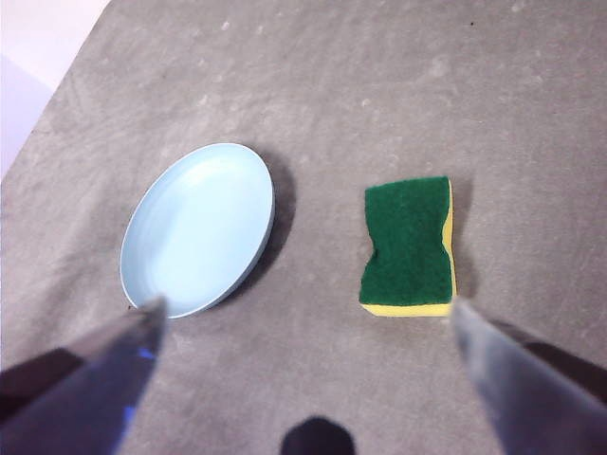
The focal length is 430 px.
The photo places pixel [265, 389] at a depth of 0.358 m.
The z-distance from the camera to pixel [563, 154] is 0.319 m.
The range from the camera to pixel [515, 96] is 0.359 m.
